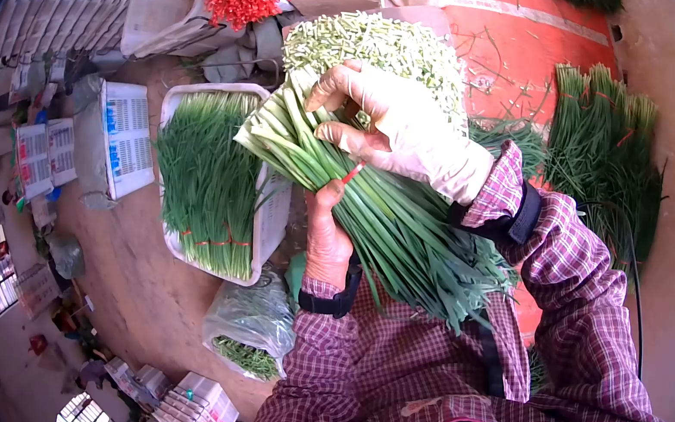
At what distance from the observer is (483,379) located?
324mm

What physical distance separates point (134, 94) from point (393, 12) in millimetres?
1459

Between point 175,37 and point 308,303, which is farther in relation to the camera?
point 175,37

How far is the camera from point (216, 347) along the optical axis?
122.5 cm

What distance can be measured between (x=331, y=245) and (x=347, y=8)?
78.5cm

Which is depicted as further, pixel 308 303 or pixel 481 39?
pixel 481 39

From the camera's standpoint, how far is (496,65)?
0.787 metres

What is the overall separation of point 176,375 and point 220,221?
2587 mm

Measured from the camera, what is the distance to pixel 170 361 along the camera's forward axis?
2.025m

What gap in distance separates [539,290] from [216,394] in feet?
8.266

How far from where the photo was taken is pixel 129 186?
1.116 meters

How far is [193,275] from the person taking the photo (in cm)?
150.8

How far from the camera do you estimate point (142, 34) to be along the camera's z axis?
0.677 m

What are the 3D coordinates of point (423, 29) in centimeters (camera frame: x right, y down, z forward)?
(20.8, -45.1, 51.5)

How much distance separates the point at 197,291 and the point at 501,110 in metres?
1.968

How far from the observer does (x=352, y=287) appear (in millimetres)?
360

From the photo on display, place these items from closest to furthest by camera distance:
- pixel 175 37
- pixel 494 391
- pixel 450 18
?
pixel 494 391, pixel 175 37, pixel 450 18

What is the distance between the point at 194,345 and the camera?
1.757m

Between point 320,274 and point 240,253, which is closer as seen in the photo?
point 320,274

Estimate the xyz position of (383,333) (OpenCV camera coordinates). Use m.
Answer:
(0.095, 0.254, 0.503)

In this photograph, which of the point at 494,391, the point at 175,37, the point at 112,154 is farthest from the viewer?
the point at 112,154

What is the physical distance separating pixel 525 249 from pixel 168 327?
2.577 meters

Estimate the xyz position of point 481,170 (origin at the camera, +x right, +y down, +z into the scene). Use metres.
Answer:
(0.114, -0.033, 0.187)
